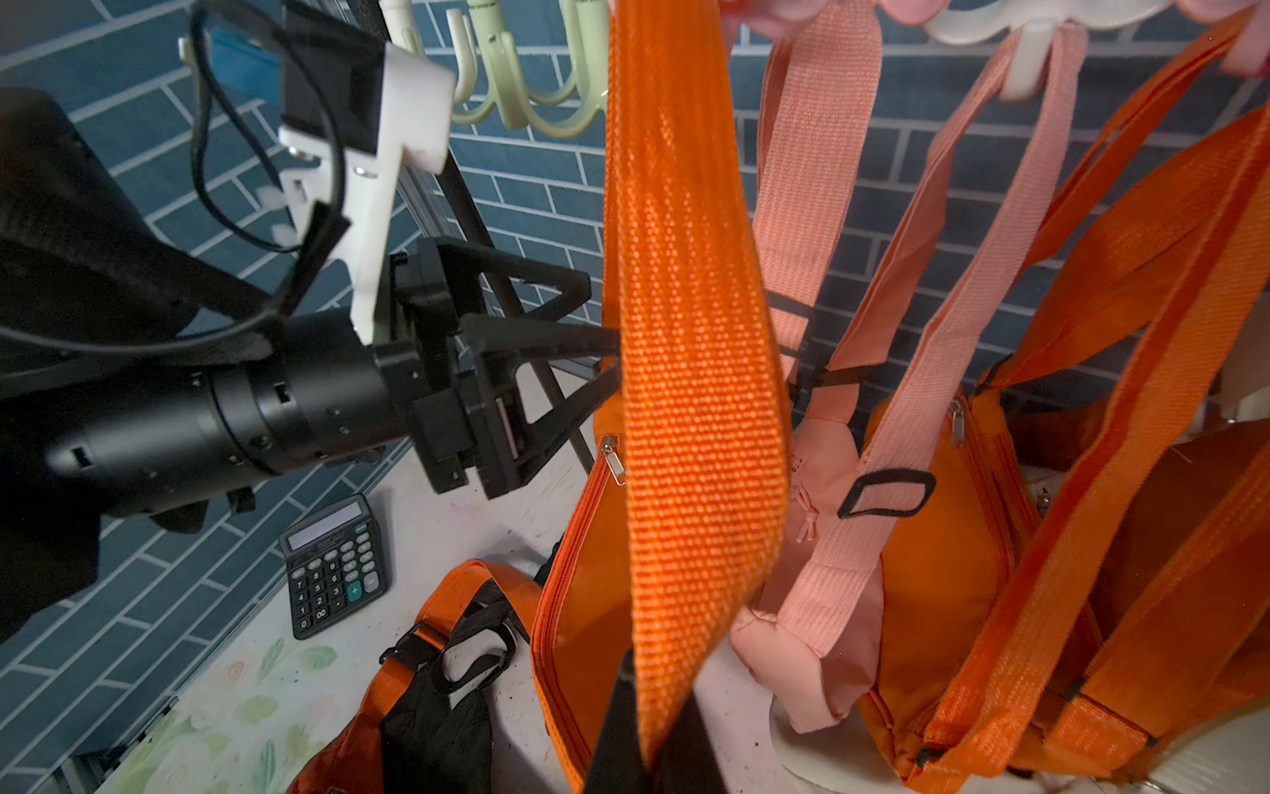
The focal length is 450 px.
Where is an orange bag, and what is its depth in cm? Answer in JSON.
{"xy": [1052, 665], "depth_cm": 19.7}
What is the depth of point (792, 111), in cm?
17.6
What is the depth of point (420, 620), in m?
0.49
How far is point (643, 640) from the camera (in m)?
0.07
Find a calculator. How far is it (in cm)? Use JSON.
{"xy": [333, 547], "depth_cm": 59.9}
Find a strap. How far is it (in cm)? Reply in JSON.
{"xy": [708, 406], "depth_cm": 7.5}
